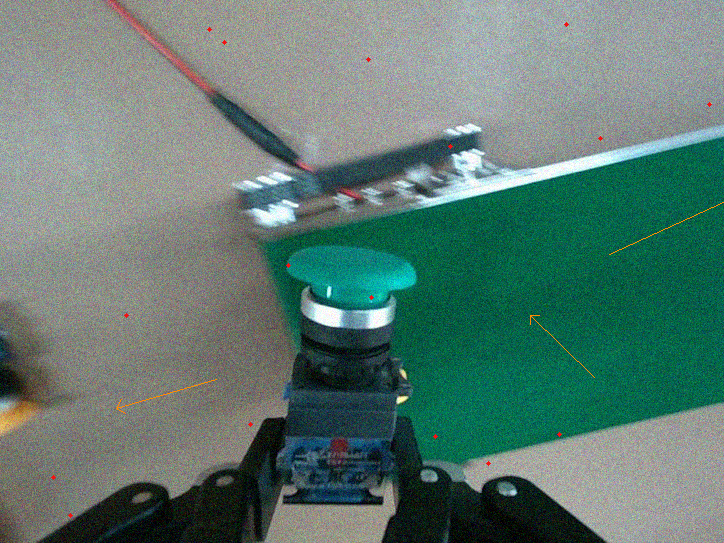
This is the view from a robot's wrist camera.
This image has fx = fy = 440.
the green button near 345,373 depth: 13.4 centimeters
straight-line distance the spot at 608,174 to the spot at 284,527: 33.8 centimeters
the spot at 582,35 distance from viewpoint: 24.4 centimeters
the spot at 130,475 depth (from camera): 32.3 centimeters
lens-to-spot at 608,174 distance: 19.9 centimeters
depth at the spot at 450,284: 21.3 centimeters
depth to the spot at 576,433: 24.3 centimeters
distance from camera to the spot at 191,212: 26.4 centimeters
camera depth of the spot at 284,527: 34.8 centimeters
